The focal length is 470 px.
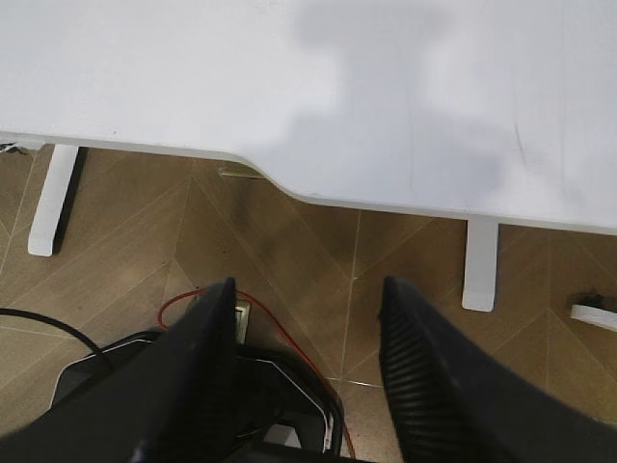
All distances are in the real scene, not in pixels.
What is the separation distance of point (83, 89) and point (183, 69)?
0.240ft

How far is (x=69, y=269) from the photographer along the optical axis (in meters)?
1.153

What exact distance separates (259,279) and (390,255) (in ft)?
1.020

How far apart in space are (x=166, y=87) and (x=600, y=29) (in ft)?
0.978

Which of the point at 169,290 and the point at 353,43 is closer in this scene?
the point at 353,43

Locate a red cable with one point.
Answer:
(285, 333)

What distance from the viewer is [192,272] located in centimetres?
112.7

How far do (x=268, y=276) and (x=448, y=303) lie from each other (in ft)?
1.350

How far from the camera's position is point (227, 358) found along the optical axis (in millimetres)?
110

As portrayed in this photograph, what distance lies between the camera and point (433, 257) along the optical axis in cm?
108.0

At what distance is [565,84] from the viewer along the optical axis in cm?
31.3

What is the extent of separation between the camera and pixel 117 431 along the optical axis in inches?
2.44

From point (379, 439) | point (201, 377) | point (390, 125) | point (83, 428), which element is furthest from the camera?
point (379, 439)

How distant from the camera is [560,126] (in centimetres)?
30.8

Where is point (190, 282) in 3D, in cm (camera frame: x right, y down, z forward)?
(-28.5, 16.1, 112.2)

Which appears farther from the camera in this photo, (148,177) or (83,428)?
(148,177)

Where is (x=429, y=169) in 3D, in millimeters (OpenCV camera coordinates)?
(77, -29, 309)

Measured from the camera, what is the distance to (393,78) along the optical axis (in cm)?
32.3
